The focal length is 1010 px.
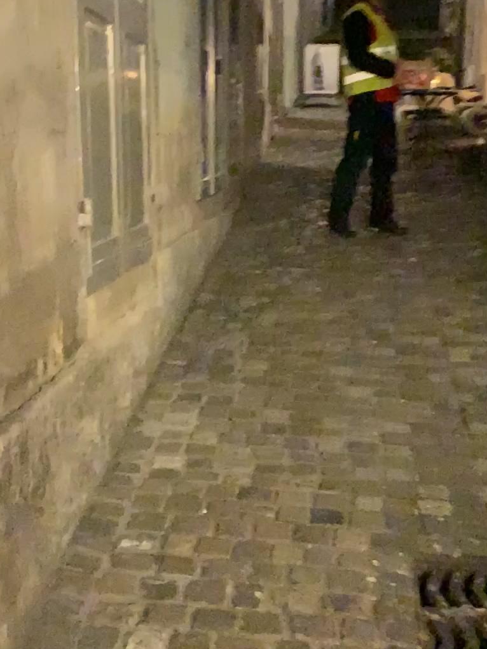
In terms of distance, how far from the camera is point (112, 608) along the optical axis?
2.29 meters

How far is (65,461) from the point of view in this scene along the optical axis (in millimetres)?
2620

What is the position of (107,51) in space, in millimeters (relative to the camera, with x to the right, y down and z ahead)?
(-402, -810, 3034)

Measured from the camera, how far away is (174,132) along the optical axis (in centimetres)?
482

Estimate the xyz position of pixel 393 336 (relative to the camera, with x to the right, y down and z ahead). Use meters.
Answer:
(0.67, 0.06, 4.47)

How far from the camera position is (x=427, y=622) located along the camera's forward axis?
2.30m

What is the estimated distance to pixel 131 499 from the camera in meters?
2.85

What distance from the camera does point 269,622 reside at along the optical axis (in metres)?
2.27

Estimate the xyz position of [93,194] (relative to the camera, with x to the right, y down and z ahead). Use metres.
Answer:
(-0.43, -0.37, 2.90)

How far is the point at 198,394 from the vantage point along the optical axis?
12.1 feet

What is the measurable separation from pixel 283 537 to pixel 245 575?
232mm

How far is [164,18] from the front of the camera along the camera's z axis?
4.40m

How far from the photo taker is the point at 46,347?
247cm
